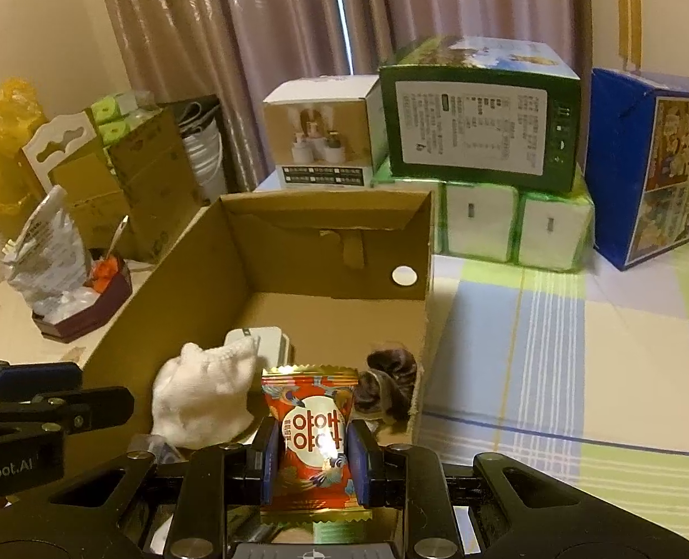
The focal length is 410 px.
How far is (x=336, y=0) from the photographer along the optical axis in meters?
1.175

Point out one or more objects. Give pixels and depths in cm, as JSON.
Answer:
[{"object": "red snack packet", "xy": [311, 417], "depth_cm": 13.8}]

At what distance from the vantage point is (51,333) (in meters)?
0.886

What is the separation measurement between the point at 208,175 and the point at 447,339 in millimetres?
1332

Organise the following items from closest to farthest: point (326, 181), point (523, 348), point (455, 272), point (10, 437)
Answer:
point (10, 437) → point (523, 348) → point (455, 272) → point (326, 181)

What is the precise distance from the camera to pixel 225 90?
1.460 m

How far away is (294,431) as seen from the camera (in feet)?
0.438

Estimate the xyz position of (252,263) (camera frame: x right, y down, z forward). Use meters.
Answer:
(-0.100, -0.018, 0.450)

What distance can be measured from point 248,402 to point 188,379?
6.4cm

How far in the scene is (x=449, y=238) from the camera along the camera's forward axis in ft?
1.556

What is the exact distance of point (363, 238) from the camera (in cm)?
39.5

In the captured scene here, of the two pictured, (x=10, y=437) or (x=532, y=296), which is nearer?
(x=10, y=437)

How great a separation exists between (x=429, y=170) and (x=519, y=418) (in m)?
0.267

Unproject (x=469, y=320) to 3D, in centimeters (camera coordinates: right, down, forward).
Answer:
(12.6, 3.9, 40.7)

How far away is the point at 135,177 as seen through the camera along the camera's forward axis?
1.061m

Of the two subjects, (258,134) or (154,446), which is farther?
(258,134)

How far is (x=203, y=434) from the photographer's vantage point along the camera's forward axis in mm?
303

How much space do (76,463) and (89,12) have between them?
2.027 m
